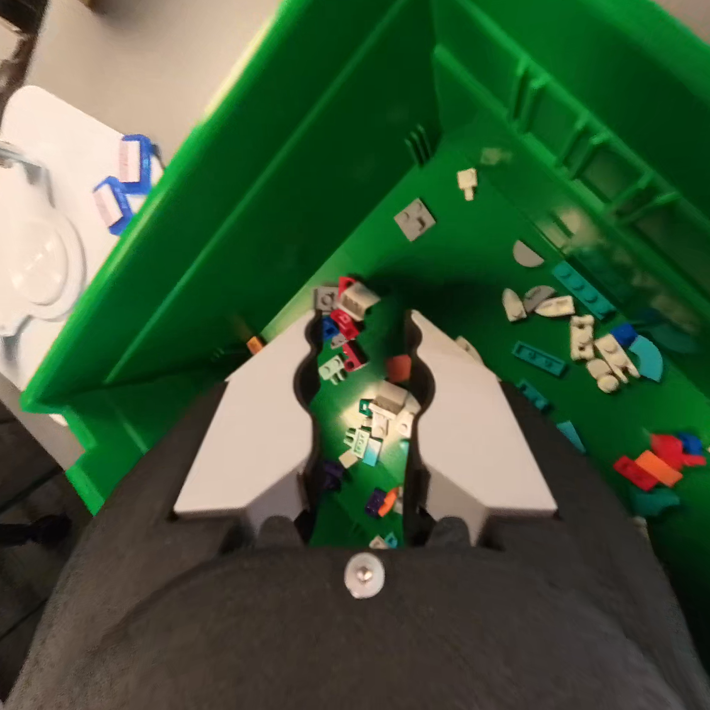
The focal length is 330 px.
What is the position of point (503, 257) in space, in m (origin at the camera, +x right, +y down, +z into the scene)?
(0.074, -0.049, 0.163)

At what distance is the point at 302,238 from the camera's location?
0.163 meters

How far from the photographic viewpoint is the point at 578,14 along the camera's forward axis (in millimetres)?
68

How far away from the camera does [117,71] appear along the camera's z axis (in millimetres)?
230

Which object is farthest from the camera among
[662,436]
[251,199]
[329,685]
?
[662,436]

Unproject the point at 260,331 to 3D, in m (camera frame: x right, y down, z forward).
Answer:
(-0.060, -0.015, 0.215)

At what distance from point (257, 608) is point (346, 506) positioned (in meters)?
0.171

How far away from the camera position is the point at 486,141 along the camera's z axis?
134mm

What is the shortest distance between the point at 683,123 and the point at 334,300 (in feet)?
0.491

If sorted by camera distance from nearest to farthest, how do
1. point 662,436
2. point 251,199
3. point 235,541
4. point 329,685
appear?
point 329,685
point 235,541
point 251,199
point 662,436

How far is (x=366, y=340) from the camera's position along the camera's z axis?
192mm

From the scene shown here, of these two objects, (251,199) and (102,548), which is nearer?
(102,548)

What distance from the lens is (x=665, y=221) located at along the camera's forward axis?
9.0 cm

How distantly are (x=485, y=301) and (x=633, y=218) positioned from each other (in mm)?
74

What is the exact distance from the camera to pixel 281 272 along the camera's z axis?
0.175m

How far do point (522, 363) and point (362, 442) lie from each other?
9.8cm

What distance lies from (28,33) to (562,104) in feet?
1.254

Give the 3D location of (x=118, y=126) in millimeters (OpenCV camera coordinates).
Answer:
(-164, -160, 236)

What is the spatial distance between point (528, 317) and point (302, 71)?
13.7cm

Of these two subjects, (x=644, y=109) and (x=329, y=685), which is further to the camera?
(x=644, y=109)

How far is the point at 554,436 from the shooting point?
0.252 feet

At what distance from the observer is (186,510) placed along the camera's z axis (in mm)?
64
